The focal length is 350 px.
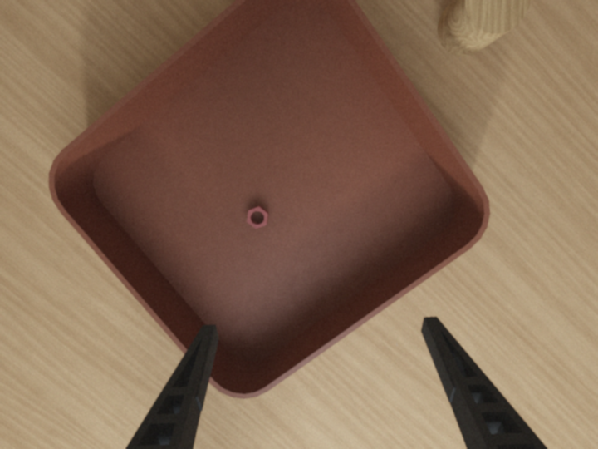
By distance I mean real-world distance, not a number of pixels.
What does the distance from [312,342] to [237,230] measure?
0.087 metres

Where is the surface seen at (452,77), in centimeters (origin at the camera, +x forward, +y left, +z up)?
(22.0, -9.7, 9.3)

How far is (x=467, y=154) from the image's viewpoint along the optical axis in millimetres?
227

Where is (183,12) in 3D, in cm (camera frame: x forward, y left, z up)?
(21.5, 7.1, 13.1)

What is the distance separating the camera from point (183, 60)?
188 millimetres

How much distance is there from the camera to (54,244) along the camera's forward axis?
239 mm

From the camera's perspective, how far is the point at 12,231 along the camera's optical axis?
0.238 m

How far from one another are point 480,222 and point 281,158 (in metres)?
0.124

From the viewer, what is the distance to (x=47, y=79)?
222 millimetres

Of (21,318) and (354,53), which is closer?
(354,53)

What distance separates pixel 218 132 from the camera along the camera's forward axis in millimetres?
224

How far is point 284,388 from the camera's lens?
255 millimetres

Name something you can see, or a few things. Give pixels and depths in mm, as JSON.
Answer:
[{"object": "tray", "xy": [286, 150], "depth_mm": 225}, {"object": "nut", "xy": [252, 221], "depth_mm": 228}]

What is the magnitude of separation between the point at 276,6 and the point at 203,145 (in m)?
0.094

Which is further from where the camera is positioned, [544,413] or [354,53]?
[544,413]

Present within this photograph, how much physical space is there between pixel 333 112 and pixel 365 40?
4.5 cm

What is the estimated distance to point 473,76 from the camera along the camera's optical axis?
220mm

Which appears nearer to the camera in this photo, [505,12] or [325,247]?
[505,12]
